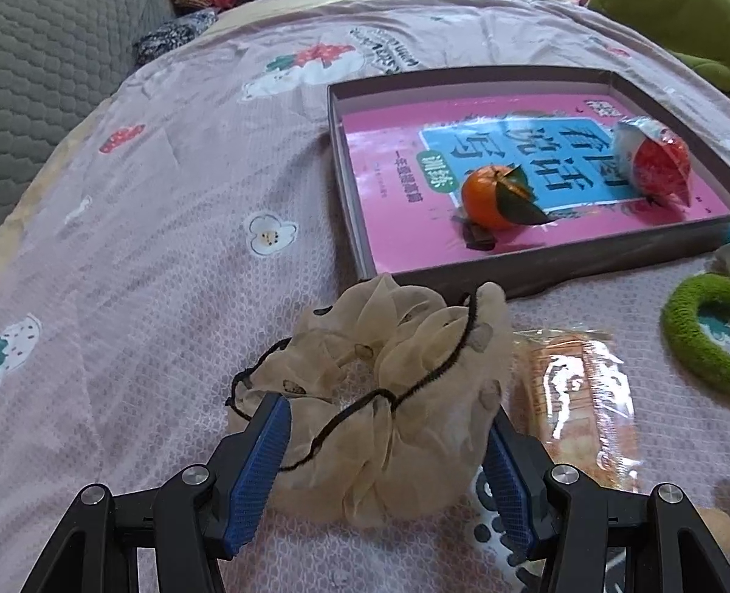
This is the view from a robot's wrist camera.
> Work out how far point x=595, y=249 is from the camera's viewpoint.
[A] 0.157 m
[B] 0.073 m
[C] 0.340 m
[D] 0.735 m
[A]
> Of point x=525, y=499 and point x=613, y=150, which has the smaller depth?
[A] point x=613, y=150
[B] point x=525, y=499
[B]
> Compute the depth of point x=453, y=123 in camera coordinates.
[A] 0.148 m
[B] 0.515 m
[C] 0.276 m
[C]
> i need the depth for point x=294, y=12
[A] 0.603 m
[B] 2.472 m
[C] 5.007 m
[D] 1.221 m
[A]
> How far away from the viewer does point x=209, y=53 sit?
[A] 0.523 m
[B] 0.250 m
[A]
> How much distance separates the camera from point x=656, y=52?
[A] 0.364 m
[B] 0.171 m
[A]
